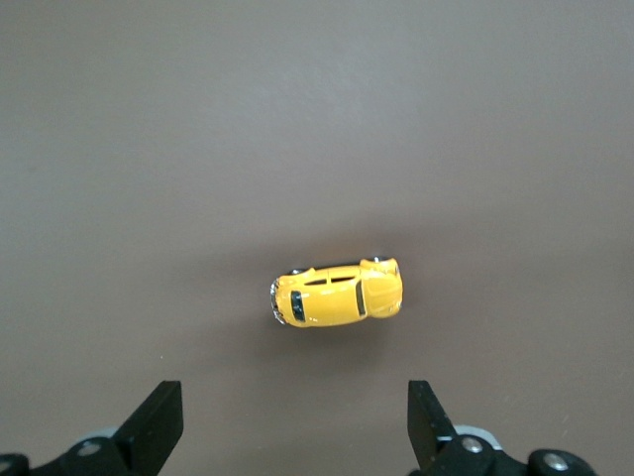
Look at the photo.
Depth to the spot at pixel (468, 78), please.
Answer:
around 11.7 inches
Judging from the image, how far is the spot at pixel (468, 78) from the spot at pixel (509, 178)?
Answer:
around 3.4 inches
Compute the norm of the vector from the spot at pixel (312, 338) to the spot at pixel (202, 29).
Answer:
around 10.4 inches
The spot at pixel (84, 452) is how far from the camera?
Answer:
around 4.0 inches
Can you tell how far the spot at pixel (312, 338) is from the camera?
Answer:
around 13.4 inches
